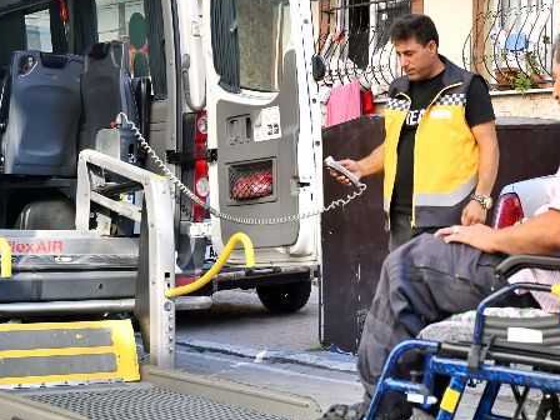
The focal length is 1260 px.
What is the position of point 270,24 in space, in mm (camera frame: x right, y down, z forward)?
(-51, -1014, 6878)

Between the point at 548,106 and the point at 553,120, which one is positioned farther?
the point at 548,106

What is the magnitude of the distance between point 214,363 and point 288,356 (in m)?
0.48

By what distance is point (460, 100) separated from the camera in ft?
19.6

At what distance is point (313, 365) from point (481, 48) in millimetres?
7948

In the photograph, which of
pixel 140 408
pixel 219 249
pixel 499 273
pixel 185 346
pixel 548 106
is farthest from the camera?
pixel 548 106

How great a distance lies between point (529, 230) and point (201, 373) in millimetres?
4275

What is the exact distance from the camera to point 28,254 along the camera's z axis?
682cm

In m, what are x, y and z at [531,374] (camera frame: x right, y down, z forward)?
(0.71, 0.47, 3.60)

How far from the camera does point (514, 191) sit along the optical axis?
6231 mm

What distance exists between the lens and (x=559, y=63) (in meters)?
3.88

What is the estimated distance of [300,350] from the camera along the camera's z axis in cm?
834

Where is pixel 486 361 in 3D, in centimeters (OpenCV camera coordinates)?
(60, 44, 371)

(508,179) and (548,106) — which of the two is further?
(548,106)

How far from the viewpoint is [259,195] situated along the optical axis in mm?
6849

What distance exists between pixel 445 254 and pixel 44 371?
10.6ft

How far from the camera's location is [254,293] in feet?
40.6

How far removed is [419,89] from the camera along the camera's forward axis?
20.1ft

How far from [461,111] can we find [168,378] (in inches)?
78.3

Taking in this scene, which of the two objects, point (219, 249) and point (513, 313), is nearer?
point (513, 313)

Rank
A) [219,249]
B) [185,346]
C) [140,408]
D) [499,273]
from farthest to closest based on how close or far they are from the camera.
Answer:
[185,346] > [219,249] > [140,408] > [499,273]

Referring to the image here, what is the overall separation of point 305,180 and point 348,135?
1.49m

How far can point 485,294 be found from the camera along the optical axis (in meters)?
3.84
